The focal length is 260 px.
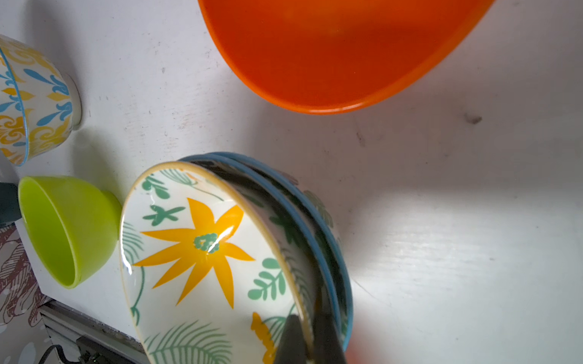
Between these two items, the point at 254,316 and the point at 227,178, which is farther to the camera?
the point at 254,316

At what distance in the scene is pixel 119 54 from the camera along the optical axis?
23.4 cm

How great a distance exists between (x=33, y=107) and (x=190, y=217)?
21.0 centimetres

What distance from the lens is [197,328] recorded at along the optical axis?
14.8 centimetres

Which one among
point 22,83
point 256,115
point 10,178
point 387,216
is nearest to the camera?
point 387,216

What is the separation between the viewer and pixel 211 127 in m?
0.197

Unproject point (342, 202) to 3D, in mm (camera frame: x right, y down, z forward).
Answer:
(32, 12, 155)

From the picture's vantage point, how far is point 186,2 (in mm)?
181

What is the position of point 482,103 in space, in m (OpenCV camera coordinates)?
(0.084, -0.032, 0.108)

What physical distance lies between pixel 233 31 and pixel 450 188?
12.0 cm

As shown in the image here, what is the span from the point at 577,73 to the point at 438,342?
13.9 cm

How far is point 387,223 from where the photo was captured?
0.143 meters

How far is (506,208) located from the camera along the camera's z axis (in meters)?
0.112

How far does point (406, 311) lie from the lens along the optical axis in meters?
0.150

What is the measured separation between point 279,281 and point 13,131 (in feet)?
1.142

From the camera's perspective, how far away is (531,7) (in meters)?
0.093

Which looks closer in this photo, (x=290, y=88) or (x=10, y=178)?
(x=290, y=88)

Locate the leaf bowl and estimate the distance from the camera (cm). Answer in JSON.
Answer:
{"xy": [203, 258], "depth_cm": 15.8}
